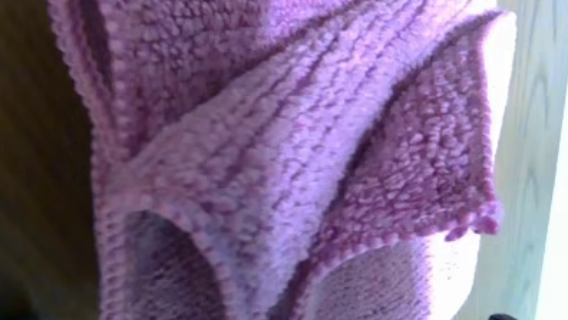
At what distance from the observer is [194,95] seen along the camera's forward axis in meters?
0.08

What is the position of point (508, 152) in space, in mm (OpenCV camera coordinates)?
(169, -5, 362)

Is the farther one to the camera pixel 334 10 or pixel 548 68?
pixel 548 68

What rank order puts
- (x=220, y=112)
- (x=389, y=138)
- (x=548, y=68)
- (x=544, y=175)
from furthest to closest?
(x=544, y=175)
(x=548, y=68)
(x=389, y=138)
(x=220, y=112)

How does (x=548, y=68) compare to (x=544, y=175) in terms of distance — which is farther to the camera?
(x=544, y=175)

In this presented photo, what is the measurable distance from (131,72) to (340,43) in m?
0.04

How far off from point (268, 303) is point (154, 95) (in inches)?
1.58

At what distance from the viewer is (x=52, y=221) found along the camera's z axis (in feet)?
0.30

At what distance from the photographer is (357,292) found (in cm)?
10.5

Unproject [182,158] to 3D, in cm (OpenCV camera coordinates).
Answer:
(-1.5, 0.0, 6.9)

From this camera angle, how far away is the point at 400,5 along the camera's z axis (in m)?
0.11

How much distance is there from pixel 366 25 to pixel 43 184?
7.3 cm

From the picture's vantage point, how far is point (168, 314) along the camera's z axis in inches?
3.21

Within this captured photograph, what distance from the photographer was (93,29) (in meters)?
0.07

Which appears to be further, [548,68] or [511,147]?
[548,68]

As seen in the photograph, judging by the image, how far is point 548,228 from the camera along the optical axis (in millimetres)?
620

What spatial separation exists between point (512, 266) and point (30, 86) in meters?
0.52

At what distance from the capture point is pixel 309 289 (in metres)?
0.09

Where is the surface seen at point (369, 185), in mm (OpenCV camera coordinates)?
(16, 5, 91)

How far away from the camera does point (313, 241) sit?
0.09 m

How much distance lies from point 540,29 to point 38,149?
1.160 feet

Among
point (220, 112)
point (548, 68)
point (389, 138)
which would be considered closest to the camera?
point (220, 112)

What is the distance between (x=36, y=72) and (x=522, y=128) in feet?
1.23
